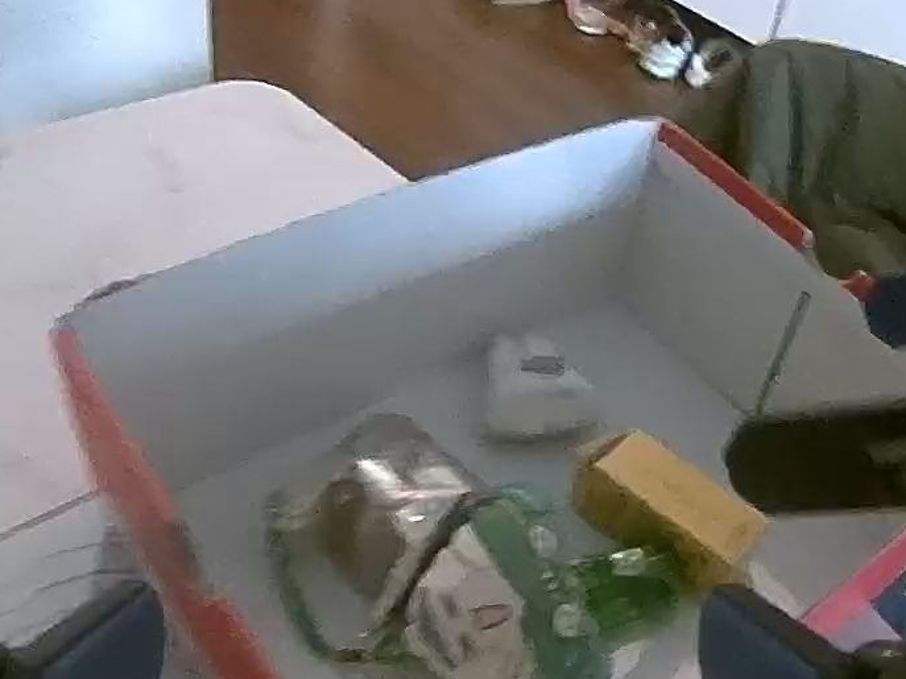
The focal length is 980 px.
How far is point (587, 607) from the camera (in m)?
0.299
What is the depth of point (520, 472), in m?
0.371
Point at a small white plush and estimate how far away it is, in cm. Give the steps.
Position in the image: (540, 386)
Edges: (484, 393), (589, 383)
Apparent size = sqrt((589 - 484)^2 + (393 - 383)^2) = 105 px
Physical size ≈ 4.1 cm
Depth = focal length * physical size / apparent size = 980 * 4.1 / 105 = 38.3 cm
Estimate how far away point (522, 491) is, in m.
0.308
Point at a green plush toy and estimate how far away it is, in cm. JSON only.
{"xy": [513, 617], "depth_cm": 28.6}
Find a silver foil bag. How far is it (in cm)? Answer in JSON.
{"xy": [381, 512], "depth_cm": 30.9}
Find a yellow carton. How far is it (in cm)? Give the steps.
Position in the image: (671, 505)
Edges: (584, 459), (749, 559)
Apparent size = sqrt((749 - 584)^2 + (559 - 459)^2) = 193 px
Physical size ≈ 6.8 cm
Depth = focal length * physical size / apparent size = 980 * 6.8 / 193 = 34.5 cm
